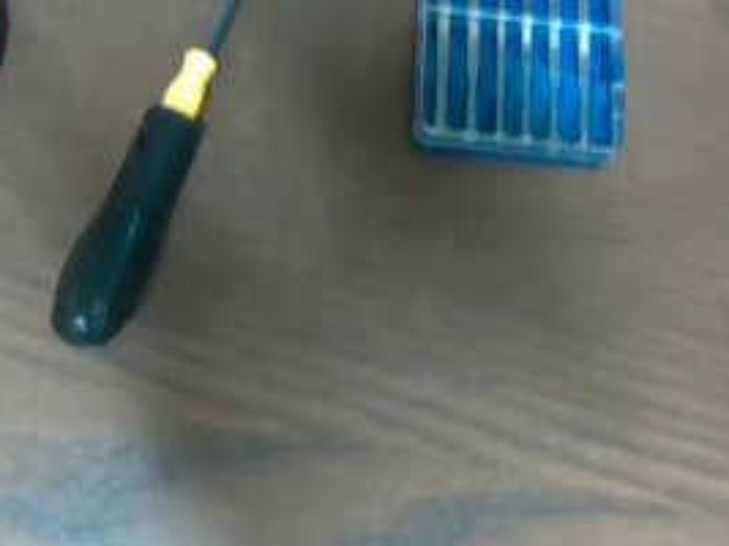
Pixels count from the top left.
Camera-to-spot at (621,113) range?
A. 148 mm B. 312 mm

B. 312 mm

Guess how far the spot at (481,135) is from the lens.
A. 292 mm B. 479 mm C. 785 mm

A. 292 mm

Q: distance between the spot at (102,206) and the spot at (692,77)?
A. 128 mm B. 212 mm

B. 212 mm

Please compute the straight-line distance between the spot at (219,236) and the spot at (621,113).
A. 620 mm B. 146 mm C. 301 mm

B. 146 mm

